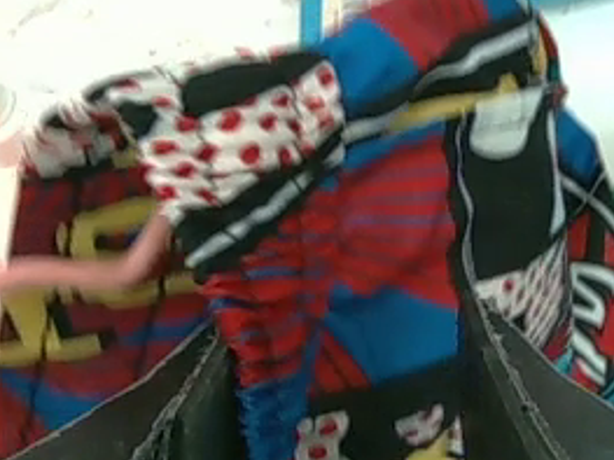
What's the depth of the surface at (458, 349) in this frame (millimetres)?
155
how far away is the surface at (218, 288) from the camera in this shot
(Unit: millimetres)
131
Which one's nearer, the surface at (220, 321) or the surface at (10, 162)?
surface at (220, 321)
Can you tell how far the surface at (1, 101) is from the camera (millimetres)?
610
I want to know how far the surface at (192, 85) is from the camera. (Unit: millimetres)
138
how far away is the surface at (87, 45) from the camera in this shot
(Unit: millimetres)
641
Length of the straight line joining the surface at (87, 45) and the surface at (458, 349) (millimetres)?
538
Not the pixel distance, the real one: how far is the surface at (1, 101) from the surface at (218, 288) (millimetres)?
523
